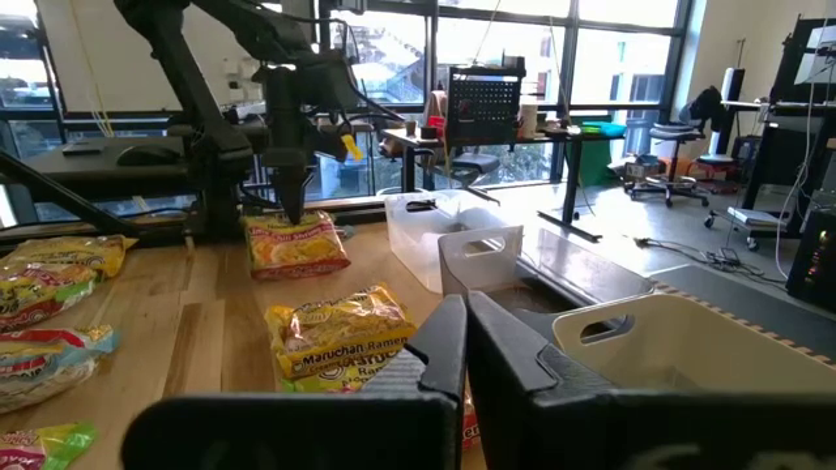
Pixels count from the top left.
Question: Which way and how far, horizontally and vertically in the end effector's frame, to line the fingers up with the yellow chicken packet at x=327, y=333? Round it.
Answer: 10cm left, 16cm down

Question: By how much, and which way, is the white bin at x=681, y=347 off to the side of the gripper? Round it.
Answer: 20cm right

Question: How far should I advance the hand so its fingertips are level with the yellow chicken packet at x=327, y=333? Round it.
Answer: 23cm

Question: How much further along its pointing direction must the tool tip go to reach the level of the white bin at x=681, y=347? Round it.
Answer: 20cm

